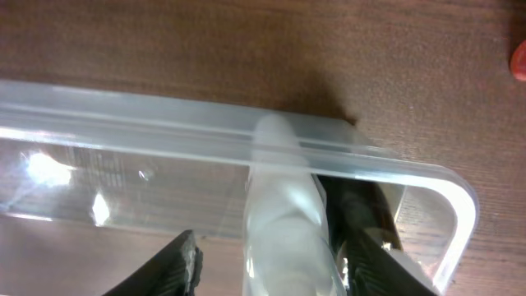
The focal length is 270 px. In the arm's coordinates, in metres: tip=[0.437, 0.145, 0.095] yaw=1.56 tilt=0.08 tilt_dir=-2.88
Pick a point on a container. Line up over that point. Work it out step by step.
Container: at (125, 164)
Spot straight below the gripper: (260, 245)
Offset right in the picture ≈ -0.105 m
Offset up in the picture ≈ -0.015 m (measured parallel to the ground, though from here the point appears above the landing spot)
Picture right, in the arm's axes = (cos(yaw), sin(yaw)) = (cos(1.56), sin(1.56)) = (0.011, 1.000)
Picture up, in the arm's axes = (-sin(yaw), cos(yaw)) = (-1.000, 0.011)
Move = offset right * picture right + offset up * picture up = -0.105 * (0.011, 1.000) + (-0.015) * (-1.000, 0.011) = (0.014, -0.105) m
Target = tip + move = (0.437, 0.145) + (0.014, -0.105) = (0.451, 0.040) m
Distance to move = sqrt(0.014^2 + (-0.105)^2) = 0.106 m
Already lined up (within 0.02 m)? 0.106 >= 0.02, so no
